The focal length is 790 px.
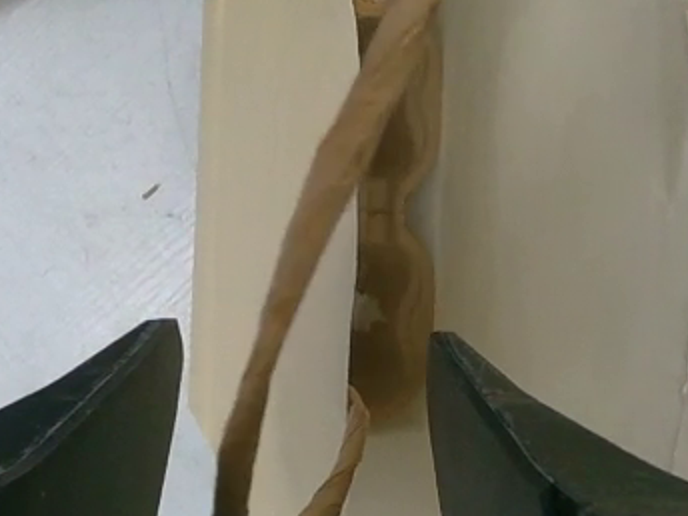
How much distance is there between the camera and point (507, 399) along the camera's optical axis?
106mm

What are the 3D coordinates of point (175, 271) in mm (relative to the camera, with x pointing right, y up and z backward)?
(-95, -7, -439)

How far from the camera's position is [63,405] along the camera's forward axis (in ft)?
0.329

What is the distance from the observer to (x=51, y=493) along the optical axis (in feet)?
0.277

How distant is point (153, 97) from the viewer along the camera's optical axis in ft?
1.420

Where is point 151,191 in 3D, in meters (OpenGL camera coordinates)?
(-0.108, 0.037, -0.436)

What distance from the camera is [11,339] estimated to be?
0.444 m

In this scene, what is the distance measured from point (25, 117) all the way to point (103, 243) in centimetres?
8.3

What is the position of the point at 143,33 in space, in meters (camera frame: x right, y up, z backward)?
(-0.111, 0.124, -0.431)

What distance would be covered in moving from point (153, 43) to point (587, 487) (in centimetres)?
40.2

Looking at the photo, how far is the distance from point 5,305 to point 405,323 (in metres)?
0.235

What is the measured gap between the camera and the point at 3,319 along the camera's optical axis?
1.454ft

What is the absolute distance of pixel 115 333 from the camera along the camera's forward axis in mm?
442

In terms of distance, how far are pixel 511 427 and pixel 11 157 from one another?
40.7cm

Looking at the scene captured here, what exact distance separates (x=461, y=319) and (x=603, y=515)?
29.1 cm

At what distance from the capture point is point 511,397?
107mm

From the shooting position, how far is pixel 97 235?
439 millimetres
